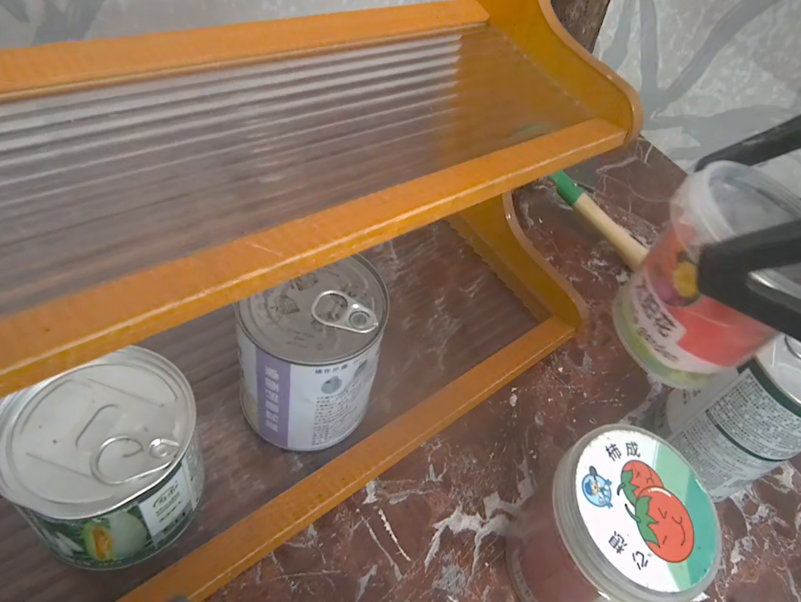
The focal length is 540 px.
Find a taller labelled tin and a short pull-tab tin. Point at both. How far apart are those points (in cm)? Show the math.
Taller labelled tin: pixel (311, 327), depth: about 25.9 cm
Short pull-tab tin: pixel (359, 321), depth: about 26.8 cm
Gap in the image plane: about 2.2 cm
Depth gap = 26.8 - 25.9 = 0.9 cm
Distance = sqrt(gap in the image plane^2 + depth gap^2) = sqrt(2.2^2 + 0.9^2) = 2.4 cm
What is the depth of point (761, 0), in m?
0.60
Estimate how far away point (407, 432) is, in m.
0.32
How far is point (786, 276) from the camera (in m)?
0.20
